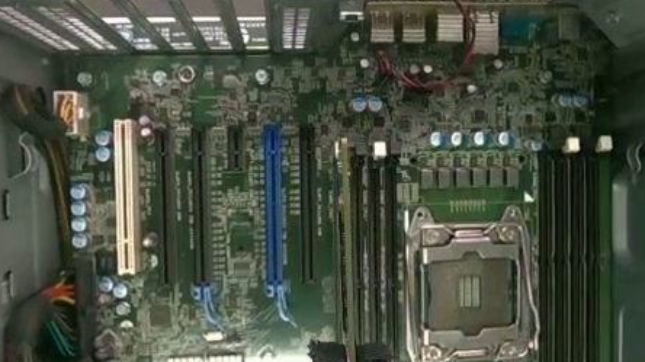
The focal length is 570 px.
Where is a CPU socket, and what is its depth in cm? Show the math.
Location: (469, 313)
Edge pixels: (408, 295), (530, 282)
Apparent size = √((530 - 408)² + (295 - 282)²) = 123 px
True size ≈ 7.6 cm
Depth = focal length · true size / apparent size = 570 · 7.6 / 123 = 35.2 cm
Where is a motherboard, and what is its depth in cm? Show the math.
Location: (273, 204)
Edge pixels: (74, 233), (607, 223)
Apparent size = √((607 - 74)² + (233 - 223)²) = 533 px
True size ≈ 31.7 cm
Depth = focal length · true size / apparent size = 570 · 31.7 / 533 = 33.9 cm
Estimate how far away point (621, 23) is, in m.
0.281
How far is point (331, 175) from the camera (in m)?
0.339
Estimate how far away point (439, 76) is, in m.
0.342
